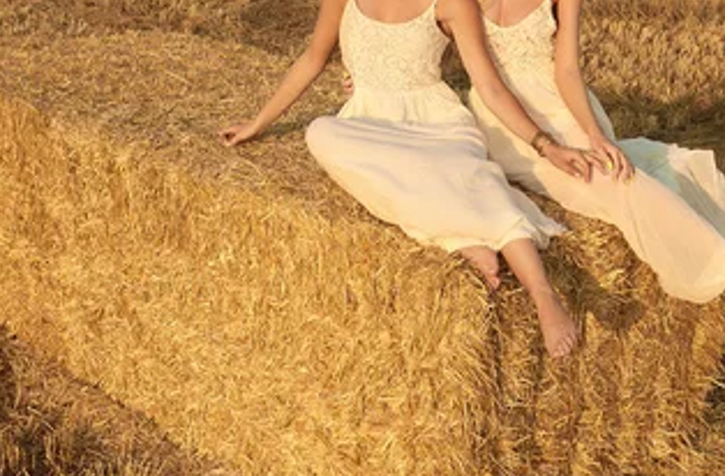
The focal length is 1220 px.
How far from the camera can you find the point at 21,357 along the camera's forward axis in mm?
5379

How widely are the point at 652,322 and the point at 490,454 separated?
88 centimetres

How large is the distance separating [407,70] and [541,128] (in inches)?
21.8

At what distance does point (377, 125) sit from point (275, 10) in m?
8.39

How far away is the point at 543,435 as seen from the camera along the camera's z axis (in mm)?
4067

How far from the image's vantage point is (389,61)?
4.57m

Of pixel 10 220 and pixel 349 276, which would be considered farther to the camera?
pixel 10 220

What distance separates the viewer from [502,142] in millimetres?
4616

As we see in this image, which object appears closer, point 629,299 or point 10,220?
point 629,299

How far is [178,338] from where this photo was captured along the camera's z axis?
463cm

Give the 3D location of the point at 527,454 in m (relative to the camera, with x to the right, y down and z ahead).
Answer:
(0.54, 0.71, 4.01)

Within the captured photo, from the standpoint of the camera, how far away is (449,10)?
448 centimetres

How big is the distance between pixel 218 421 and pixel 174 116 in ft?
4.29

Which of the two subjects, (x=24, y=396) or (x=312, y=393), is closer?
(x=312, y=393)

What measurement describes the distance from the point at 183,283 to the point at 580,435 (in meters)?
1.53

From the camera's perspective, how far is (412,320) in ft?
12.4

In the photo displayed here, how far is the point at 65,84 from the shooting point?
5.46 meters

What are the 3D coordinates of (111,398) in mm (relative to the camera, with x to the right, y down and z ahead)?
(-1056, 676, 5082)

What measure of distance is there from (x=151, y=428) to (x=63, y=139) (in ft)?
4.01

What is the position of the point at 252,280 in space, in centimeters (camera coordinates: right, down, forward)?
(-38, 15, 423)

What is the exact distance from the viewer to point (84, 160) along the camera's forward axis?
15.8 feet
